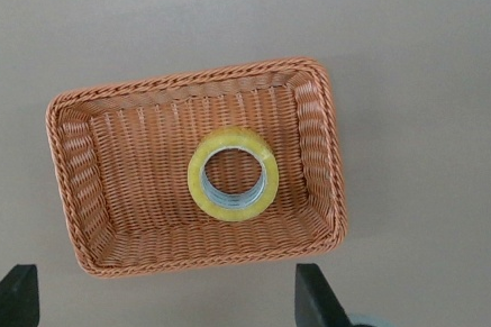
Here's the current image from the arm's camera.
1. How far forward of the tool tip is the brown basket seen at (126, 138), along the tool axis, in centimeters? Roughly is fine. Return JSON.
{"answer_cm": 42}
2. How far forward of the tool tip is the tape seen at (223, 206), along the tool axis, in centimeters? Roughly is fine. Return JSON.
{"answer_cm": 38}
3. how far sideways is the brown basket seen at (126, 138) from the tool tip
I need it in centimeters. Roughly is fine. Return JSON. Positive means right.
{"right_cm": -8}
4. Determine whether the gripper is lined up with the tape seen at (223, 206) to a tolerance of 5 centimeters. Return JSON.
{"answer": false}
